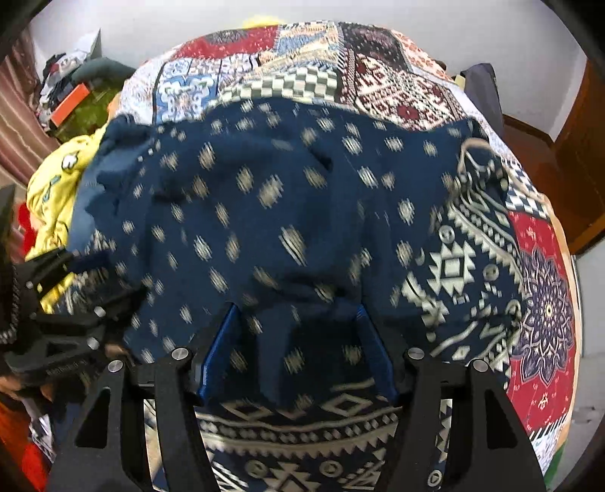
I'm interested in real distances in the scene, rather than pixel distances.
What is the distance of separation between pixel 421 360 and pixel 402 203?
3.34 inches

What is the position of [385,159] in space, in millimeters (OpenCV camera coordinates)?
(56, -57, 129)

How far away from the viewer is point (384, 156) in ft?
0.426

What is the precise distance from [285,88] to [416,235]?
27.7cm

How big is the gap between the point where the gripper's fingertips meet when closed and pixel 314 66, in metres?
0.339

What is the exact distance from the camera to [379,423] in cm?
9.8

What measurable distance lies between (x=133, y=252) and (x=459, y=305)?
229 mm

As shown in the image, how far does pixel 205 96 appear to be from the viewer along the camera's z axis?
35.5 centimetres

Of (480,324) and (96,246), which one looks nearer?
(480,324)

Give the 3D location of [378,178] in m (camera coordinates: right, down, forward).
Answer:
(0.047, -0.041, 0.122)

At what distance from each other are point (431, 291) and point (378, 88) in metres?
0.328

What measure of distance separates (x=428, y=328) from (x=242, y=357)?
10.8 centimetres

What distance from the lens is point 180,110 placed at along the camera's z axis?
0.351 meters

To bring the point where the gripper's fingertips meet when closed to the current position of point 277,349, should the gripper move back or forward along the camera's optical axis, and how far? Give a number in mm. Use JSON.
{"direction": "back", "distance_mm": 20}

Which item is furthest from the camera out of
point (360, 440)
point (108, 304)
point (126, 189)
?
point (126, 189)

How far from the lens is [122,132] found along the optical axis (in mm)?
293

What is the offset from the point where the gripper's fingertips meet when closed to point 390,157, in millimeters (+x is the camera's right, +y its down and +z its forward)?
(58, -95, 1)

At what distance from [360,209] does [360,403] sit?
4.16 inches

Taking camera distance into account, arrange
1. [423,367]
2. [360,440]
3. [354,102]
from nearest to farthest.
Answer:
[423,367] < [360,440] < [354,102]

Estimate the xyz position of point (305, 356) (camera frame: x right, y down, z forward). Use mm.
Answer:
(5, 53, 110)

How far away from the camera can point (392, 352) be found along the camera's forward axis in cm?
7.5

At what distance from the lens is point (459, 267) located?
0.398ft

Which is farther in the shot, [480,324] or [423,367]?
[480,324]

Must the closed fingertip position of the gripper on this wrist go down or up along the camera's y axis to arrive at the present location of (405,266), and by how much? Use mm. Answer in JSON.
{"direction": "up", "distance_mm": 28}

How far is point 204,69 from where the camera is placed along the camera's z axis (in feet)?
1.106

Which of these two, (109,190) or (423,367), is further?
(109,190)

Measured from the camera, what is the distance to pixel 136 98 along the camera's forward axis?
1.044 feet
